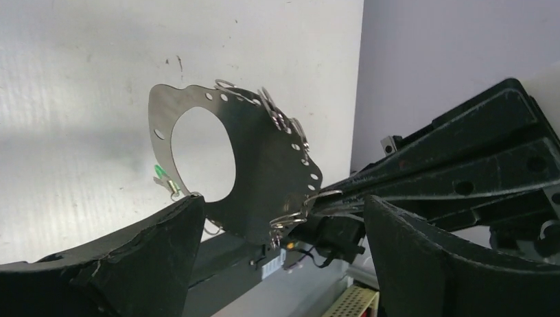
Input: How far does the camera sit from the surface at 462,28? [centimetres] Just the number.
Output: 58.7
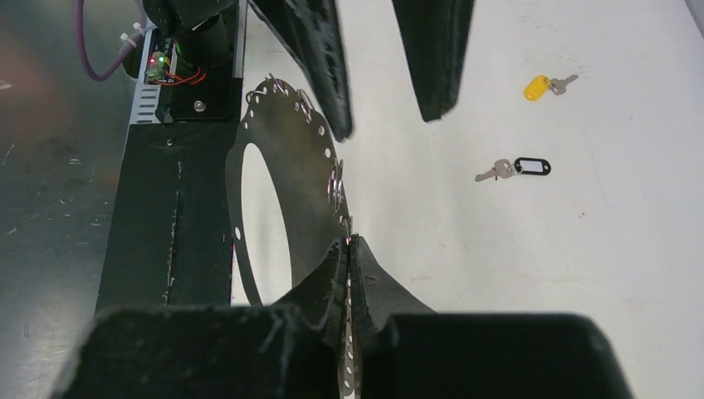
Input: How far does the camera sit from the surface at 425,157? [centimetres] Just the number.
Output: 44.1
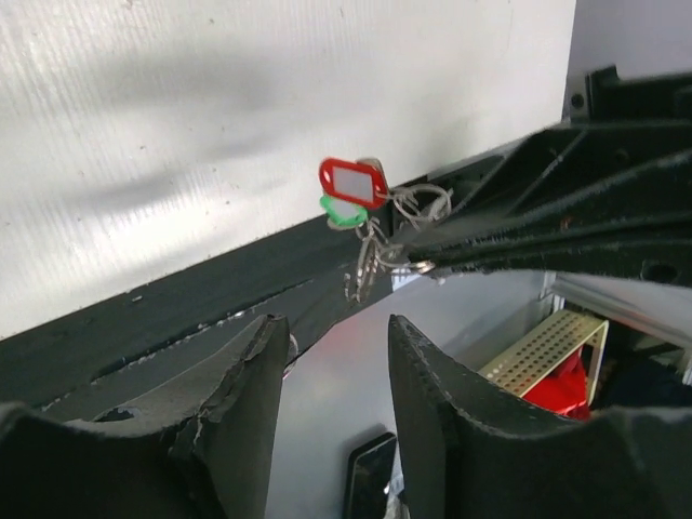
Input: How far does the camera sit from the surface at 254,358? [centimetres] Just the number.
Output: 10.0
